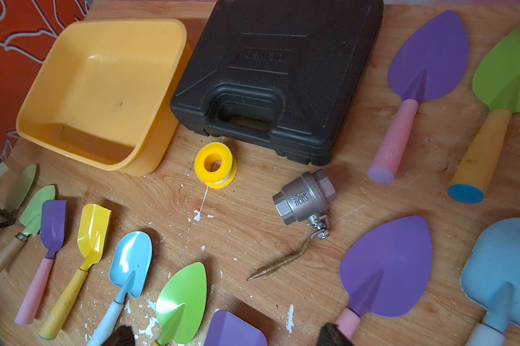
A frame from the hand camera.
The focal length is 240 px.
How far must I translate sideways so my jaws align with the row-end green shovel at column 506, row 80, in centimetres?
It's 29.8 cm to the right.

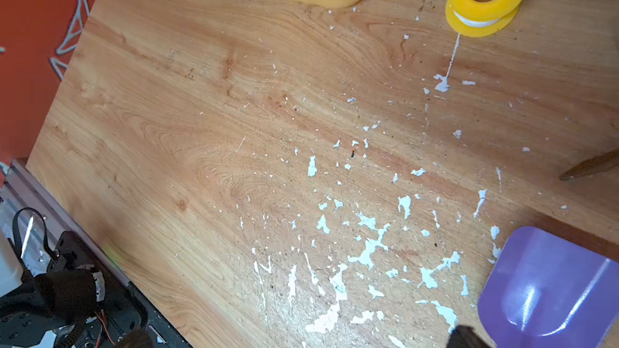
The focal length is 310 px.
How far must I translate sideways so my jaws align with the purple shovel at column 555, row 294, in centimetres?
It's 18.2 cm to the right.

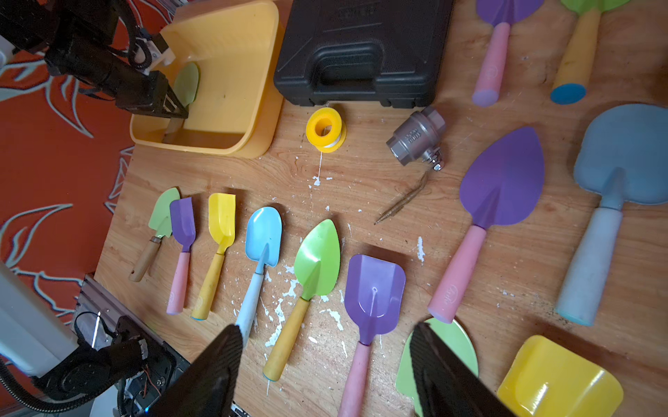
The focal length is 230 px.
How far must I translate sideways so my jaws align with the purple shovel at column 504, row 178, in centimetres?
It's 19.8 cm to the right.

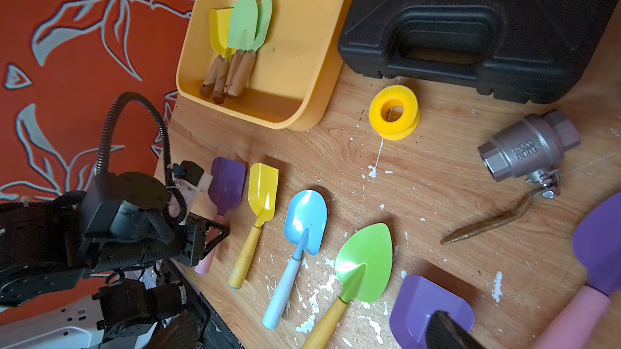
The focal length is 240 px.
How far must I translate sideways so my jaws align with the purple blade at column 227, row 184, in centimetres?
It's 17.3 cm to the left.

